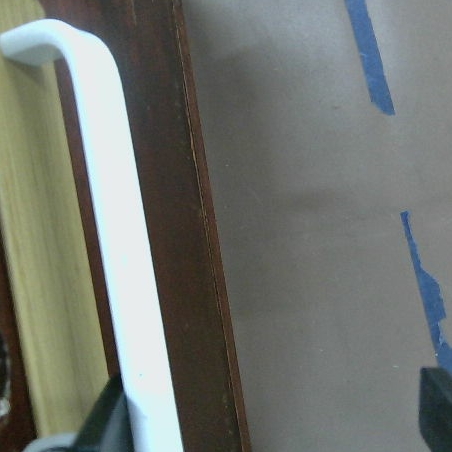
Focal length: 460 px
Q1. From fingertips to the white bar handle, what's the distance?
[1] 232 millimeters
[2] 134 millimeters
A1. 2

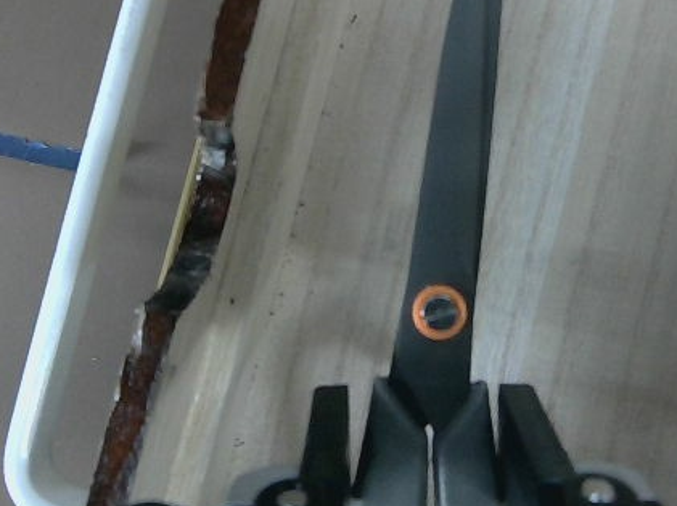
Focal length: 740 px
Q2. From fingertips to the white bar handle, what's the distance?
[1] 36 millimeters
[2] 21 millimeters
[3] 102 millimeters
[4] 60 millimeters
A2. 3

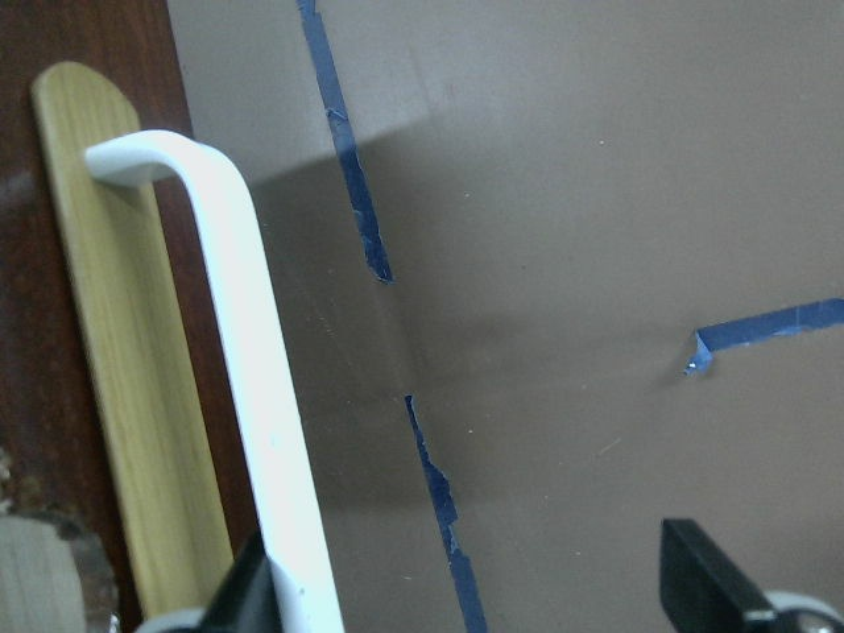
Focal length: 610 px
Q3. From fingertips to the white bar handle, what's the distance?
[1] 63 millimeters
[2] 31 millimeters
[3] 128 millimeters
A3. 3

